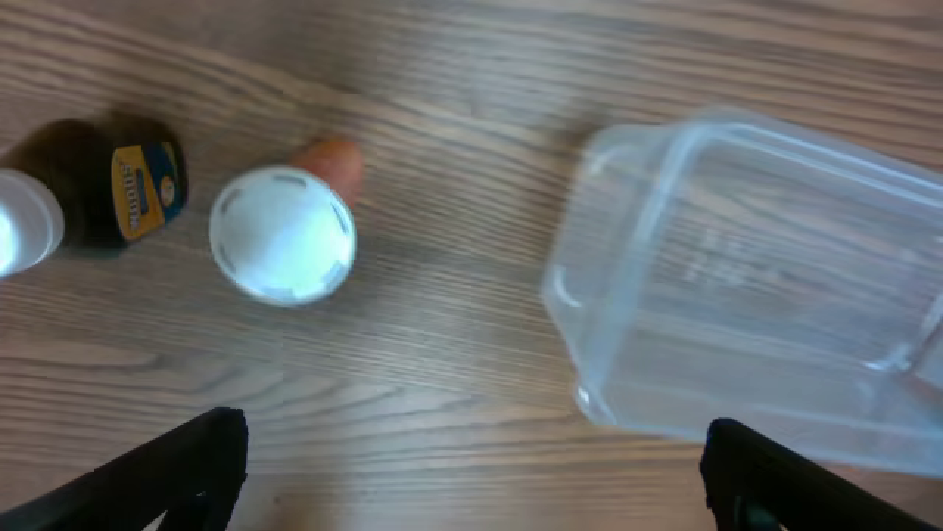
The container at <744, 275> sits 28 centimetres from the gripper's fingertips.
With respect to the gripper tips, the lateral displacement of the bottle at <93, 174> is 13 centimetres to the left.
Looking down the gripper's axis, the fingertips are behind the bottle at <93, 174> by 9 centimetres.
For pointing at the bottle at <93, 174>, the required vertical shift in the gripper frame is up.
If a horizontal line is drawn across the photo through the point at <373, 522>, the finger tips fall above it.
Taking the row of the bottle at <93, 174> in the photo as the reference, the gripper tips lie below it.
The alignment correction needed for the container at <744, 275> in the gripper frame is 17 centimetres to the right and 7 centimetres down.
